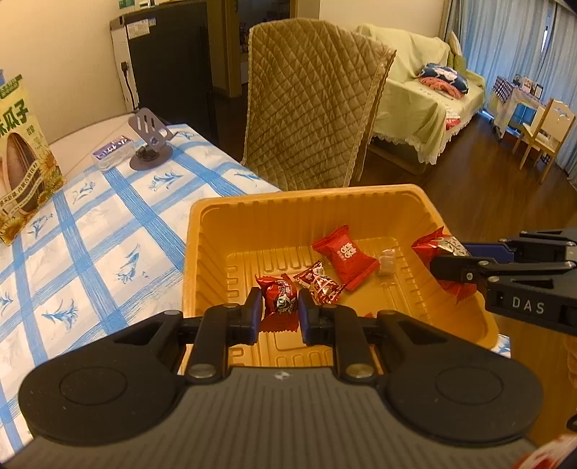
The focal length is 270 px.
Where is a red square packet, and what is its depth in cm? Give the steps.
Pixel: (344, 258)
Endpoints: (329, 235), (365, 279)
Size in the image = sqrt((365 - 329)^2 + (279 - 235)^2) = 57 px
Actual size: about 6.3 cm
Distance from the camera = focal length * actual size / size in the image = 270 * 6.3 / 57 = 29.8 cm
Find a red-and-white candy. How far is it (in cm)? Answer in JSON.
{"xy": [321, 285], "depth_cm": 26.7}
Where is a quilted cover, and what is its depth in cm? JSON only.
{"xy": [310, 101], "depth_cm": 68.4}
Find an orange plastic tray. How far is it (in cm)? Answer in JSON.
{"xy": [307, 195], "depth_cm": 28.5}
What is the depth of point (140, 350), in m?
0.063
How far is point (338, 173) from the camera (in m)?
0.751
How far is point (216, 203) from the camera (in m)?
0.275
